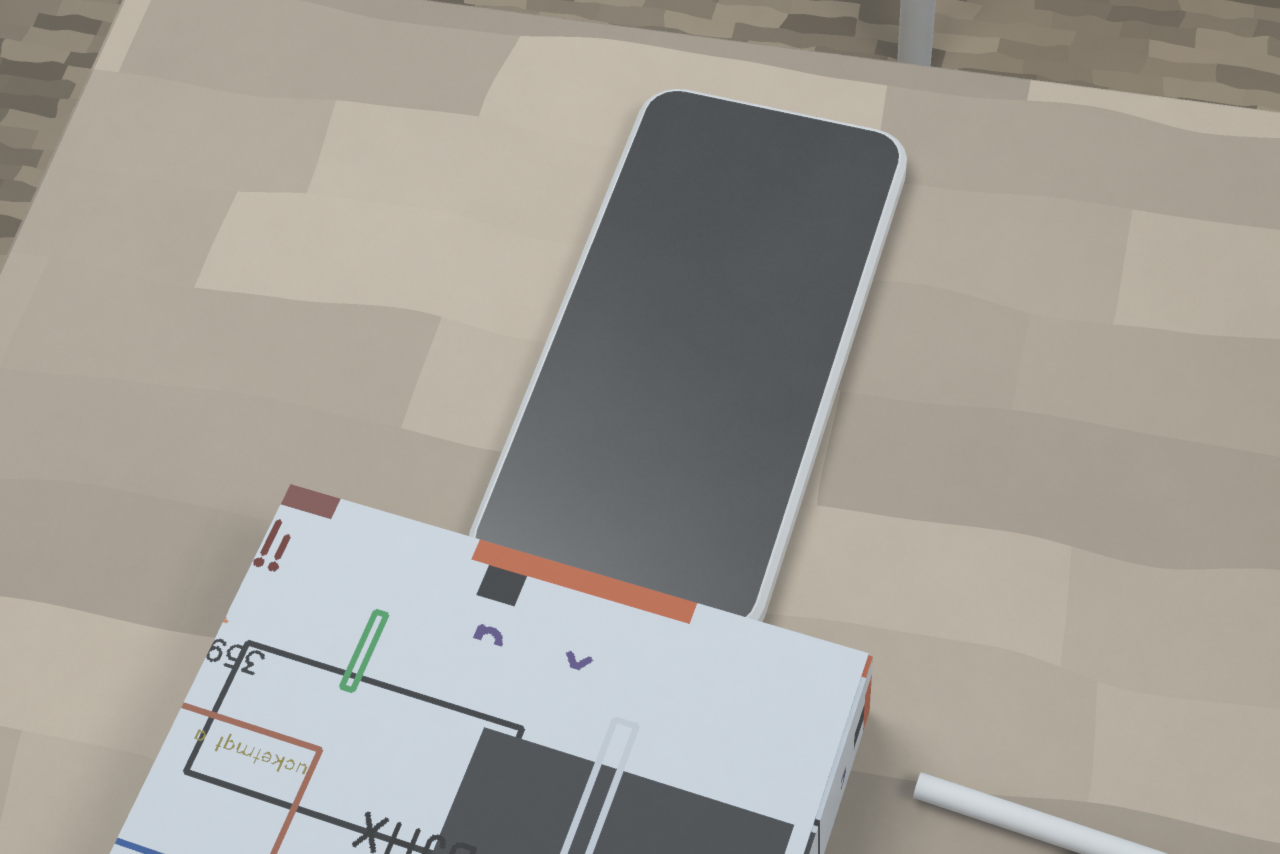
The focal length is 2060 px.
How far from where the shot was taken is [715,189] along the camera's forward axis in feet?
1.714

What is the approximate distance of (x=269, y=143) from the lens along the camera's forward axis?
551 millimetres

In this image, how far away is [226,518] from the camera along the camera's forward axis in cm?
49.5

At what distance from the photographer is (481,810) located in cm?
42.0

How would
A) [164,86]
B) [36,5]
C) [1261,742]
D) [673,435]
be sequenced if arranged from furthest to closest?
[36,5]
[164,86]
[673,435]
[1261,742]

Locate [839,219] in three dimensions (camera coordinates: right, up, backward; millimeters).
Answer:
(50, 52, -515)

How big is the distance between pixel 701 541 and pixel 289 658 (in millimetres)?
98

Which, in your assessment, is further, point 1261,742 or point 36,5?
point 36,5

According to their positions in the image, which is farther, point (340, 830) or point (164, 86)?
point (164, 86)

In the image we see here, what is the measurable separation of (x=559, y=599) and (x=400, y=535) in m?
0.039

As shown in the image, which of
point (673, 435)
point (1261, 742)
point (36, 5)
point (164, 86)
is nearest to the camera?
point (1261, 742)

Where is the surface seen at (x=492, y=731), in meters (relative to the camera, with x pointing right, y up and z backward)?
(-0.031, -0.063, -0.429)

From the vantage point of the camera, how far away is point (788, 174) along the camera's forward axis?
0.523 meters

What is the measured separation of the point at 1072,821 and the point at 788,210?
16.8 centimetres

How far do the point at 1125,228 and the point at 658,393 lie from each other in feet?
0.417

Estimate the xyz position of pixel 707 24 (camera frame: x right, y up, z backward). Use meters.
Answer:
(0.058, 0.347, -1.774)

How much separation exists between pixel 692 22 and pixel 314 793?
142.1 cm

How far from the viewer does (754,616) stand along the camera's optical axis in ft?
1.521

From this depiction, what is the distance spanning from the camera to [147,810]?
1.396 ft

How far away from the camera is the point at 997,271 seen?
514mm

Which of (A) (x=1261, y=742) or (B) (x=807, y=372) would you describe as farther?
(B) (x=807, y=372)

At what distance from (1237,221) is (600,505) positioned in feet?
0.582

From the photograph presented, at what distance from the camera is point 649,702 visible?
42.9cm
